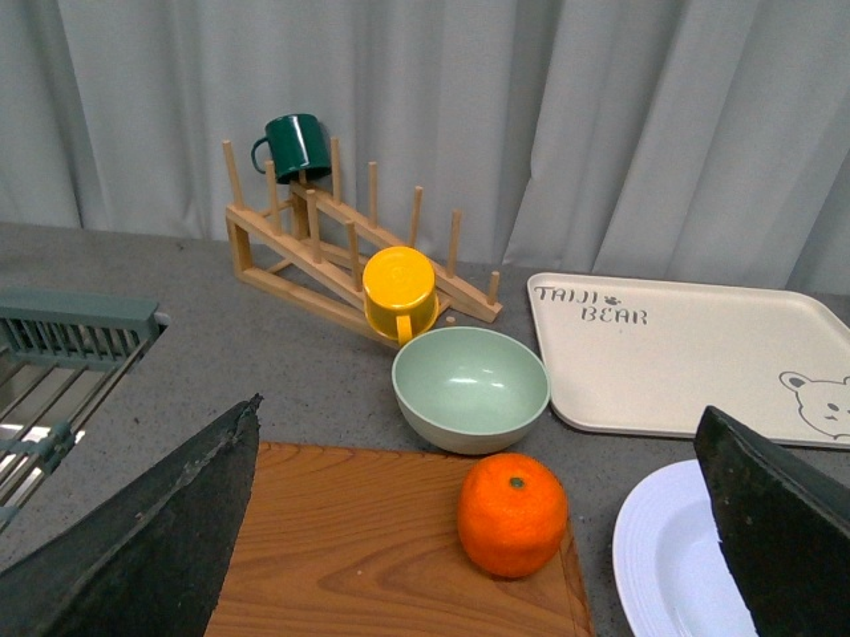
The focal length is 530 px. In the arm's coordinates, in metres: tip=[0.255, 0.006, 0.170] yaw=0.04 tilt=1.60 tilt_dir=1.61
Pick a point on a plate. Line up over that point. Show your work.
Plate: pixel (678, 589)
Where the gripper would land: below the image
Offset right in the image ≈ 0.173 m
Offset up in the image ≈ 0.150 m
Image right, in the arm's axes = (cos(yaw), sin(yaw)) = (cos(0.04), sin(0.04)) = (0.999, 0.040)
Image up, in the arm's axes = (-sin(yaw), cos(yaw)) = (-0.040, 0.999)
Move = offset right × image right + offset up × image up = 0.173 × (0.999, 0.040) + 0.150 × (-0.040, 0.999) = (0.167, 0.157) m
Target = tip + move = (0.255, 0.006) + (0.167, 0.157) = (0.422, 0.163) m
Distance to move = √(0.167² + 0.157²) = 0.229 m
Lined up before the move (within 0.02 m)? 0.229 ≥ 0.02, so no
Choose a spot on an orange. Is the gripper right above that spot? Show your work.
Orange: pixel (511, 504)
Where the gripper would land: below the image
Offset right in the image ≈ 0.051 m
Offset up in the image ≈ 0.157 m
Image right, in the arm's axes = (cos(yaw), sin(yaw)) = (cos(0.04), sin(0.04)) = (0.999, 0.040)
Image up, in the arm's axes = (-sin(yaw), cos(yaw)) = (-0.040, 0.999)
Move = offset right × image right + offset up × image up = 0.051 × (0.999, 0.040) + 0.157 × (-0.040, 0.999) = (0.045, 0.159) m
Target = tip + move = (0.255, 0.006) + (0.045, 0.159) = (0.300, 0.165) m
Distance to move = √(0.045² + 0.159²) = 0.165 m
Lined up (within 0.02 m)? 0.165 ≥ 0.02, so no
